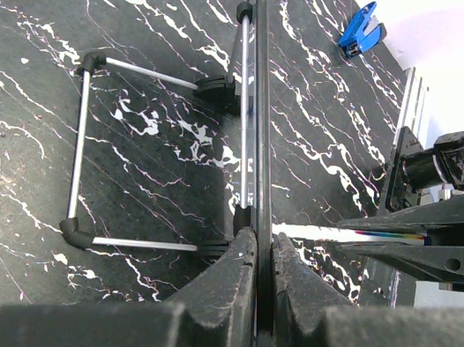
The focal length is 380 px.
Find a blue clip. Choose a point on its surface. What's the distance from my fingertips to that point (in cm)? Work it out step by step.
Where the fingertips would meet: pixel (263, 237), depth ≈ 14.9 cm
Blue clip: pixel (365, 32), depth ≈ 63.4 cm
Ahead = object depth − fingertip depth = 63.4 − 14.9 = 48.5 cm
Right of the fingertips ≈ 16.4 cm
Down from the fingertips ≈ -28.6 cm
Straight-line distance = √(ahead² + right² + down²) = √(48.5² + 16.4² + (-28.6)²) = 58.6 cm
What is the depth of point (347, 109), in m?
0.572
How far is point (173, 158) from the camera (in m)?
0.338
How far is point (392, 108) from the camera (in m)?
0.684
